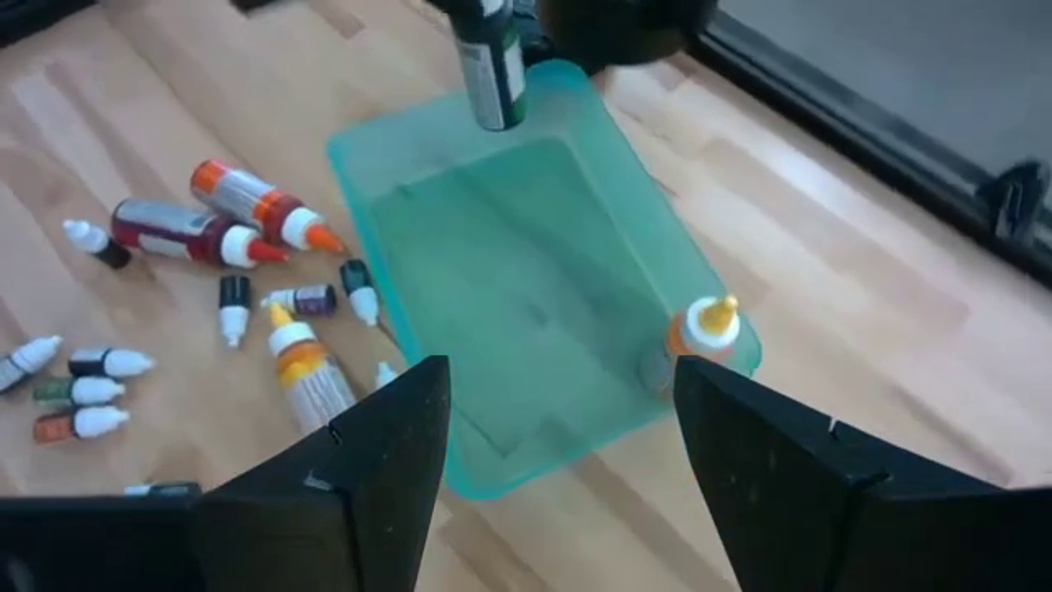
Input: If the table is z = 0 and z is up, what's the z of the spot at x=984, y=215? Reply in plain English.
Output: Its height is 0.016 m.
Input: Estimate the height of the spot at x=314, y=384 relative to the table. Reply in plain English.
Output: It's 0.033 m up.
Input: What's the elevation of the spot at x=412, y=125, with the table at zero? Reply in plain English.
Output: Its height is 0.049 m.
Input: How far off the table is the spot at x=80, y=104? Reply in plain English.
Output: It's 0.000 m up.
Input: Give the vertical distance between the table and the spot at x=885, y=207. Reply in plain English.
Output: It's 0.000 m up.
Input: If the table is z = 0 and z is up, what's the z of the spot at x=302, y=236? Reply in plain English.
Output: Its height is 0.024 m.
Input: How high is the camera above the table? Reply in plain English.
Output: The camera is at 0.343 m.
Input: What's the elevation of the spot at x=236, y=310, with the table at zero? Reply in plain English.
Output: It's 0.015 m up.
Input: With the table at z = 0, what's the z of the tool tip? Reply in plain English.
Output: The tips are 0.236 m up.
